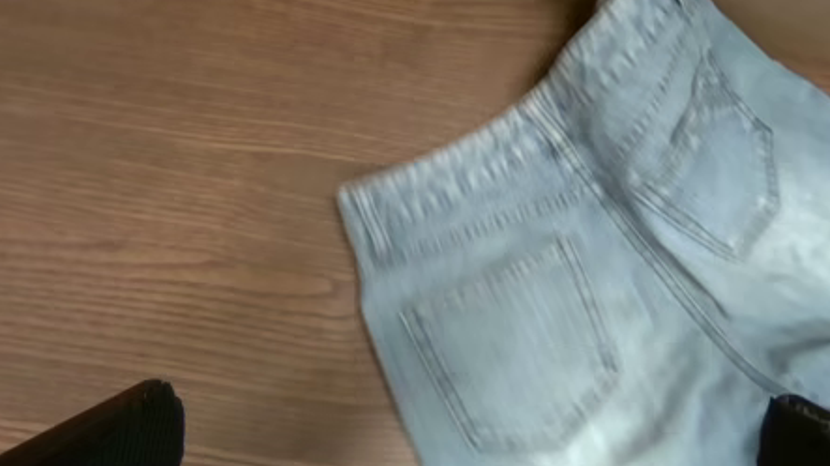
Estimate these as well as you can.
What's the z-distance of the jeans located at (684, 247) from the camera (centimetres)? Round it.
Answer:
It's about 47 cm away.
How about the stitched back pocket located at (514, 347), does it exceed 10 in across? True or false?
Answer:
false
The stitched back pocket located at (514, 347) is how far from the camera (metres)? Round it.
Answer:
Looks like 0.44 m.
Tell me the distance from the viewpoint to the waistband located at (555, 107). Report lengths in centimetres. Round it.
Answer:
48 cm from the camera.
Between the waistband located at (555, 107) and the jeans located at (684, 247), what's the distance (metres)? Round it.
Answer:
I'd say 0.15 m.
